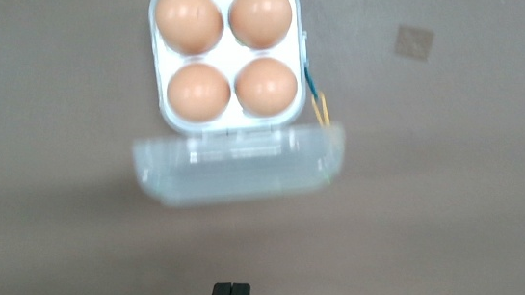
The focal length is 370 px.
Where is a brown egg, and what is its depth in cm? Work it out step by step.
Location: (189, 19)
Edge pixels: (162, 37), (214, 2)
Apparent size = √((214 - 162)² + (37 - 2)²) = 63 px
Real size ≈ 3.9 cm
Depth = focal length × real size / apparent size = 370 × 3.9 / 63 = 22.9 cm
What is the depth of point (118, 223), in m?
0.295
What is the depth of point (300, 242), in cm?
30.6
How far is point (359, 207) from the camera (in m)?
0.303
